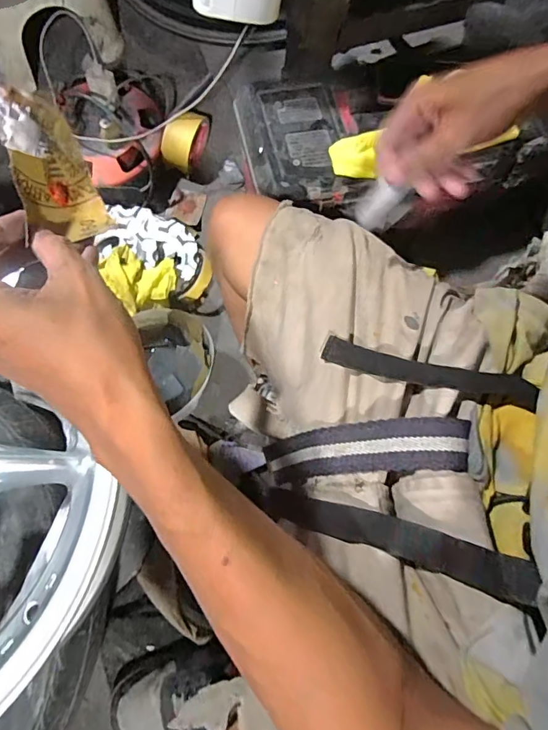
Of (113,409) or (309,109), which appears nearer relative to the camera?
(113,409)

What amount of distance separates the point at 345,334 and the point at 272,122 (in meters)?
0.330

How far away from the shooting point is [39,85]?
75.7cm

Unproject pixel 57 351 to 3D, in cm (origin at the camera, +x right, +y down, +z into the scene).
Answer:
(-10.3, -0.7, 21.2)

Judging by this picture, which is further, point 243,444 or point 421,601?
point 243,444

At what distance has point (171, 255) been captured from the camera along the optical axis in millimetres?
700

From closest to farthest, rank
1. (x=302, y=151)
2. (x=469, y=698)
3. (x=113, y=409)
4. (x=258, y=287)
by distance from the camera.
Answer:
(x=113, y=409), (x=469, y=698), (x=258, y=287), (x=302, y=151)

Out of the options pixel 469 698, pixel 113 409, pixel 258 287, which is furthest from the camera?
pixel 258 287

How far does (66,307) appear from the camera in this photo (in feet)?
0.719

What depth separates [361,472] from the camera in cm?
38.3

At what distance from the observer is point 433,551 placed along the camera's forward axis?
0.338 metres

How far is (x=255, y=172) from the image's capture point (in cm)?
58.8

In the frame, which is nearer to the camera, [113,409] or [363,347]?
[113,409]

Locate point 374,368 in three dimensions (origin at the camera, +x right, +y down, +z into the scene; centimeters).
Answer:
(8.4, -0.1, 41.5)

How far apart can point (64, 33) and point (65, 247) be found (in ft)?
2.667

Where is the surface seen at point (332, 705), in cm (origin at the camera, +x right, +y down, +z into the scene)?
(2.6, 16.0, 25.1)

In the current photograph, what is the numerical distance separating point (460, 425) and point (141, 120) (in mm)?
642

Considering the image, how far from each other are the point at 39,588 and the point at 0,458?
0.105 m

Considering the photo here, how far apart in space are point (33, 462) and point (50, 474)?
0.017 m

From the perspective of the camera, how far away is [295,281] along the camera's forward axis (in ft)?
1.561

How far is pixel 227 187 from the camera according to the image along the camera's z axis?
0.777 m

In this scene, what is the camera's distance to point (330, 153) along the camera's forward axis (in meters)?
0.571

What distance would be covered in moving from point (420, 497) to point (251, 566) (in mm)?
161
